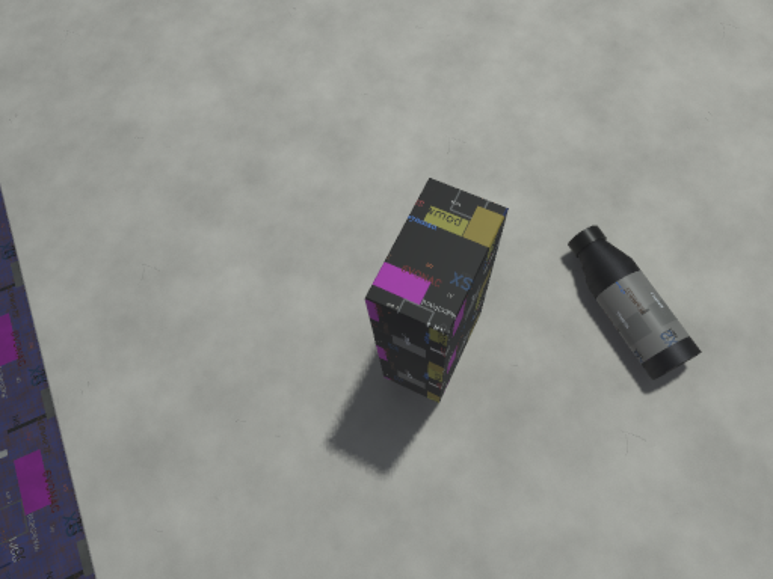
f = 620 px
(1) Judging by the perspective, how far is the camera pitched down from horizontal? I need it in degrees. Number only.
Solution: 68
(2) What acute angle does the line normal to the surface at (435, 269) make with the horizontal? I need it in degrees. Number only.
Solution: 90
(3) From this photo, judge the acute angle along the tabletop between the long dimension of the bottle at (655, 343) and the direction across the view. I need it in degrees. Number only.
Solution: 63
